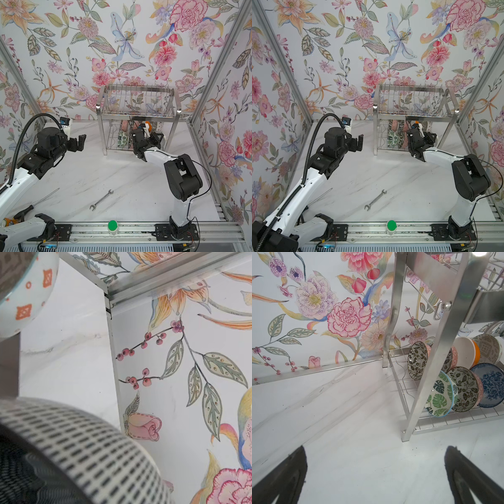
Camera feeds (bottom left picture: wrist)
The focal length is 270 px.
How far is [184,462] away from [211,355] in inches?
7.06

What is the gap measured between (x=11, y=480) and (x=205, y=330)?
1.328 feet

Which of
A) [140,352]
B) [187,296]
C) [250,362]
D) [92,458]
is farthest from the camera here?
[140,352]

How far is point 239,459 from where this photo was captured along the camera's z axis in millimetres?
396

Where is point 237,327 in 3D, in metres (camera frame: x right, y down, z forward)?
(0.193, -0.083, 0.431)

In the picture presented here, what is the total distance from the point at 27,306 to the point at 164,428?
359 mm

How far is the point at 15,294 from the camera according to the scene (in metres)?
0.145

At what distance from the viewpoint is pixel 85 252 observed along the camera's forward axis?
46.8 centimetres

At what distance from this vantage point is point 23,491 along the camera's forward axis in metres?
0.129

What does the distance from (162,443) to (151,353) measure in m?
0.160

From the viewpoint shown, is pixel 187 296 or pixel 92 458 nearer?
pixel 92 458

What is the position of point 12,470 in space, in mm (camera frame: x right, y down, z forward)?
(-46, 37, 124)

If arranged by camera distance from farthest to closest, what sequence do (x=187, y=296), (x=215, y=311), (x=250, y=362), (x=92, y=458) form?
(x=187, y=296)
(x=215, y=311)
(x=250, y=362)
(x=92, y=458)

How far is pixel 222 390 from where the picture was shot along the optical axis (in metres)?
0.427

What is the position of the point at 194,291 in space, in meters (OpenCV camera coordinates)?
(0.131, -0.152, 0.485)

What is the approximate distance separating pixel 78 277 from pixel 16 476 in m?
0.354

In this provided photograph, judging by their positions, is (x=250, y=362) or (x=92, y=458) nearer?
(x=92, y=458)

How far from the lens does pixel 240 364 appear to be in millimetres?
418

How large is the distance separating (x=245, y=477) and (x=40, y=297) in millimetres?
373

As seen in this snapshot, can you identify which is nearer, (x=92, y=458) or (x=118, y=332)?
(x=92, y=458)

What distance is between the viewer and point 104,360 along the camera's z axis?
433mm

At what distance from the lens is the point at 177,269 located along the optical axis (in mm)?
481

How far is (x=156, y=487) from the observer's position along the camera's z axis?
7.3cm
